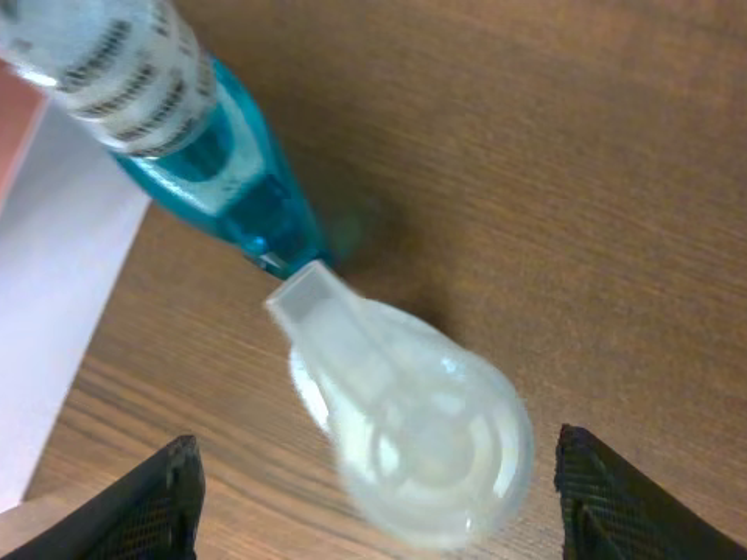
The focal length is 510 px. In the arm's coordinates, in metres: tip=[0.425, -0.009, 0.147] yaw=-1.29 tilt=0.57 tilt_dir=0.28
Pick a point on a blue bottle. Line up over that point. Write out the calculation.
Blue bottle: at (111, 53)
Going straight down, the gripper lands at: (360, 463)
Error right in the image ≈ -0.044 m
Error up in the image ≈ 0.073 m
Image right, in the arm's axes = (cos(yaw), sin(yaw)) = (cos(-1.29), sin(-1.29)) = (0.277, -0.961)
Image up, in the arm's axes = (-sin(yaw), cos(yaw)) = (0.961, 0.277)
Move = error right * image right + error up * image up = -0.044 * (0.277, -0.961) + 0.073 * (0.961, 0.277) = (0.058, 0.063) m
New position = tip + move = (0.425, -0.009) + (0.058, 0.063) = (0.483, 0.054) m
Distance to move = sqrt(0.058^2 + 0.063^2) = 0.086 m
Already lined up (within 0.02 m)? 0.086 >= 0.02, so no
